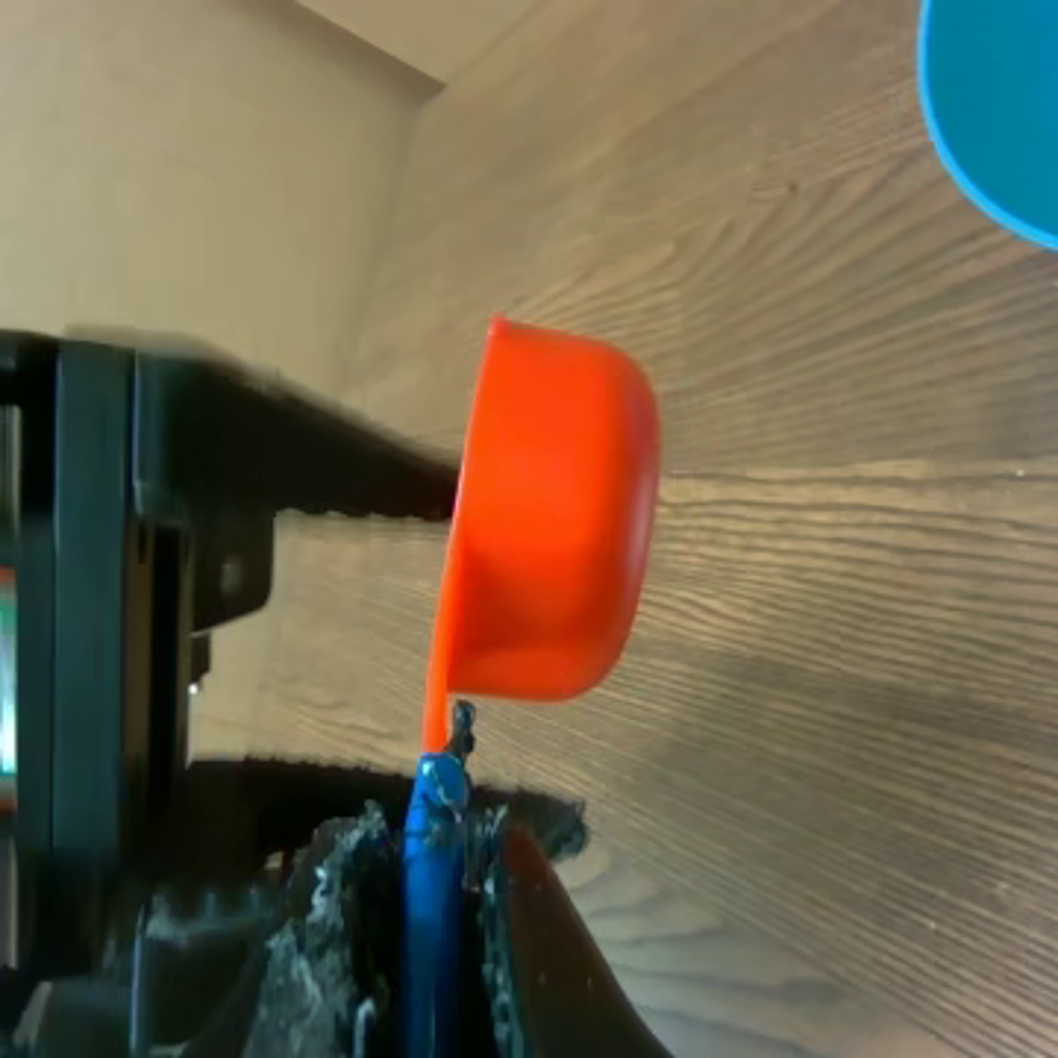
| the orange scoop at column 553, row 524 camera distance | 134 mm. |
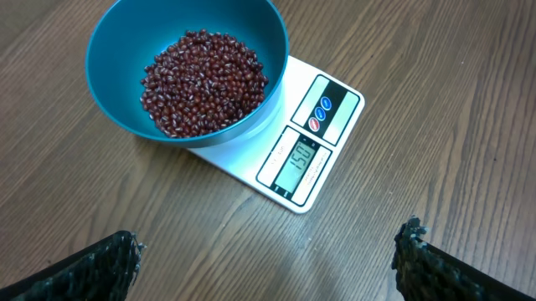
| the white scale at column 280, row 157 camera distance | 277 mm. |
